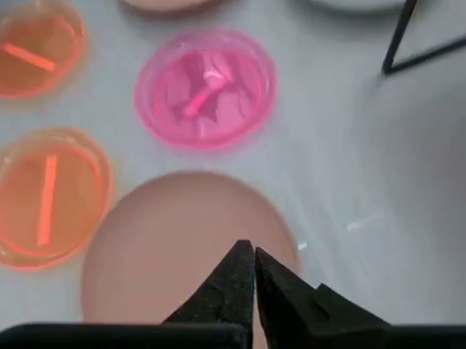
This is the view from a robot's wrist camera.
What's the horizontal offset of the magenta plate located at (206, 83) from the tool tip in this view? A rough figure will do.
Left: 2 centimeters.
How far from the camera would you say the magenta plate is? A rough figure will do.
Approx. 39 centimeters.
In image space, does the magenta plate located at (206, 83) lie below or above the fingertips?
Above.
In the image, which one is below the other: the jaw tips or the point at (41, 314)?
The point at (41, 314).
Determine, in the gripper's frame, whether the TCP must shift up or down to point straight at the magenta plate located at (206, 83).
Up.
